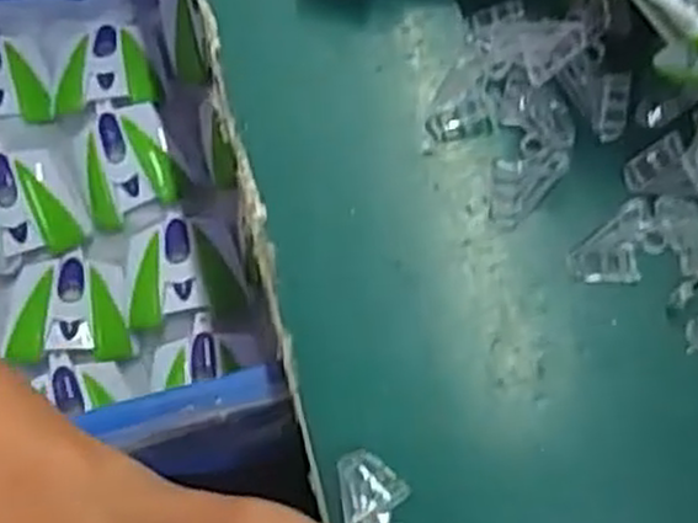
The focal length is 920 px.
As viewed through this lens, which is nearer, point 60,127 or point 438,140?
point 438,140

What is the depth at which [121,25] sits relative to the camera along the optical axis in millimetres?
842

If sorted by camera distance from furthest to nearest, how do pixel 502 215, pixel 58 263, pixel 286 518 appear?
pixel 58 263
pixel 502 215
pixel 286 518

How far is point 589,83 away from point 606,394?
123 millimetres

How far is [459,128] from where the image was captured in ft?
1.21

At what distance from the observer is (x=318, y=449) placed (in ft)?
1.08

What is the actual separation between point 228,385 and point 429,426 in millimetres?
107

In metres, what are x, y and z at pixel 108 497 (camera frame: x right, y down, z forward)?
(-0.074, 0.073, 0.288)

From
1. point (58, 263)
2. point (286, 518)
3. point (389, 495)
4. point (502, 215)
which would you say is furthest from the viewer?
point (58, 263)

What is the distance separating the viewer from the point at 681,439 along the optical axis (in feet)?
1.06

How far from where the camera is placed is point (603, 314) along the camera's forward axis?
1.116 ft

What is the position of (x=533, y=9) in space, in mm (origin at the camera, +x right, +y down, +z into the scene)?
(75, -102, 372)

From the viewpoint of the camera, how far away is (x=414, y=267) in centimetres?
35.0

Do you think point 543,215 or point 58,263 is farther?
point 58,263

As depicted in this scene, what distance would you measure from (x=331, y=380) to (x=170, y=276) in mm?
422

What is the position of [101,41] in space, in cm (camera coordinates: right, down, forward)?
(-21.1, -18.9, 81.7)

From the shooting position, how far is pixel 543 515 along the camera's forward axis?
0.32 meters

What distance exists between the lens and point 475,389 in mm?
334

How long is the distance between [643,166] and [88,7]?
2.042 feet

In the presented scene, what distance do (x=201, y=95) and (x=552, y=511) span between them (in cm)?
55.6

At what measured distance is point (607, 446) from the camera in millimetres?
327

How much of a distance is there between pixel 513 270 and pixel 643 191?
59 mm

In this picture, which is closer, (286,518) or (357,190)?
(286,518)
